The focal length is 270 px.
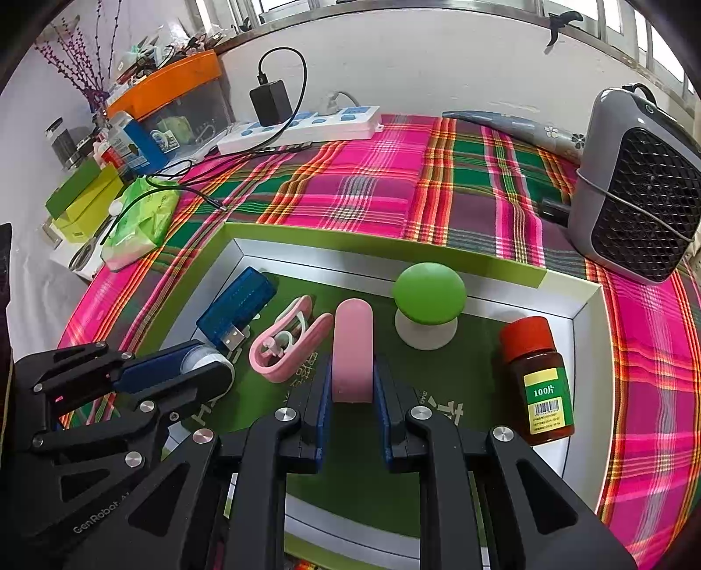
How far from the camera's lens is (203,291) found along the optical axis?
0.17 metres

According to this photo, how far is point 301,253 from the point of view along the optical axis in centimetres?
16.7

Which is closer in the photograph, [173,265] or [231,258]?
[231,258]

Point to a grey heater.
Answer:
(635, 188)

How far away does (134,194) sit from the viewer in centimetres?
25.2

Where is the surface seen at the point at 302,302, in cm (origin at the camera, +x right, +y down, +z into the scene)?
(-2.5, 0.4, 14.2)

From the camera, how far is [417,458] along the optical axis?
0.213 ft

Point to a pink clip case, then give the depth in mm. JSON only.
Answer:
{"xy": [352, 350], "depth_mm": 114}

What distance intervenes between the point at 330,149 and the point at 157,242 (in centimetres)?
22.7

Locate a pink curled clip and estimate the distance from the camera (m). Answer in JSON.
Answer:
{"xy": [292, 349], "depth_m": 0.125}

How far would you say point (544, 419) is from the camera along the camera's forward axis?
74 mm

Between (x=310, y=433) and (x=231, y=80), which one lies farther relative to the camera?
(x=231, y=80)

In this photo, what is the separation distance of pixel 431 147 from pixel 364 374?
0.877 feet

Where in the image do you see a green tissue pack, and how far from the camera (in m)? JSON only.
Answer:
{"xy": [140, 219], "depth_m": 0.224}

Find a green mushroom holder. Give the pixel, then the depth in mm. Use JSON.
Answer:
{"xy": [428, 298], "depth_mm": 114}

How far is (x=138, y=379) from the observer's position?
0.10 metres

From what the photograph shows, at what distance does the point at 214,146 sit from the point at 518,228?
495mm

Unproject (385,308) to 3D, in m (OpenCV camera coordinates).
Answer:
(0.020, 0.008, 0.150)

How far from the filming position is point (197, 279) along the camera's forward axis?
0.526ft

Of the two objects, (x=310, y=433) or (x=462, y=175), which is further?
(x=462, y=175)

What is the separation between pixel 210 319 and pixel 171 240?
162mm

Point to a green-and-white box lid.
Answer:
[587, 307]

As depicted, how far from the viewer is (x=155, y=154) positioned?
426 mm
